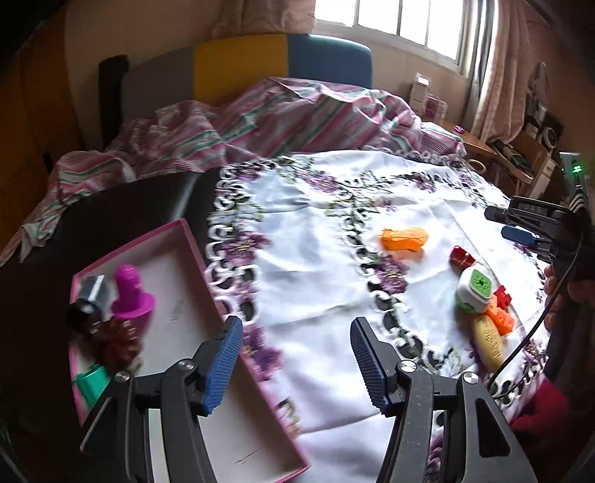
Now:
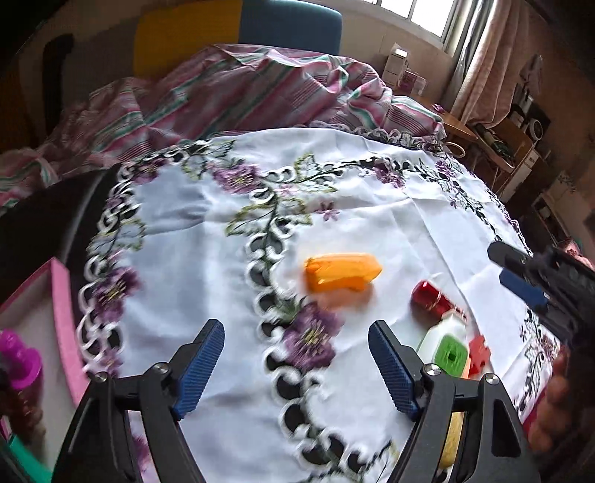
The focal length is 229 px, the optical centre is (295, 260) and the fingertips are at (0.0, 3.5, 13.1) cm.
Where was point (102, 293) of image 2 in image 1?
[233, 246]
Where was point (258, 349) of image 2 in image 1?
[359, 279]
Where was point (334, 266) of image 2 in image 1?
[400, 232]
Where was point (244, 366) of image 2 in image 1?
[352, 289]
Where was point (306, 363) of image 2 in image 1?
[391, 288]
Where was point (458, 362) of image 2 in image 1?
[486, 286]
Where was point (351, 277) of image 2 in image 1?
[411, 238]
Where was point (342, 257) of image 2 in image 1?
[404, 228]
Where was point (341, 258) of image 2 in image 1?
[404, 229]
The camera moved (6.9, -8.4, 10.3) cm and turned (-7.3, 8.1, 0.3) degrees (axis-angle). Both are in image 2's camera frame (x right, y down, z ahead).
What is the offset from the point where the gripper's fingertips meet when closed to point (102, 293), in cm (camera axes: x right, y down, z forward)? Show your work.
Same point in image 1: (233, 246)
Lens distortion: too large to triangulate
Depth by eye ~ 16.4 cm
Right of the camera ~ -19.1 cm
Down from the camera ~ 3.3 cm
From the fingertips = (right, down, depth) - fingertips = (-19.1, 3.3, 16.4) - (0.0, 3.5, 13.1) = (-19.1, -0.2, 3.3) cm
Would closing now pinch that exact spot? no
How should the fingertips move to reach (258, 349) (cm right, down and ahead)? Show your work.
Same point in image 1: (359, 279)
Lens distortion: small
With the camera's turn undone = (359, 279) rotated by (7.3, -8.1, -0.3) degrees = (325, 249)
Shift in y = 249 - 349 = -100 px
Pixels from centre = 249 - 260 = -11 px
Depth = (focal length * move down - pixels from centre * move ahead) / shift = (229 * (-8.4) - (-11) * 10.3) / (-100) = (-1923.6 - (-113.3)) / (-100) = -1810.3 / (-100) = 18.1 cm
Right of the camera ~ -3.1 cm
Down from the camera ~ 7.5 cm
From the fingertips = (right, down, depth) - fingertips = (-3.1, 7.5, 18.1) - (0.0, 3.5, 13.1) = (-3.1, 4.0, 5.0) cm
Would closing now pinch that exact spot? no
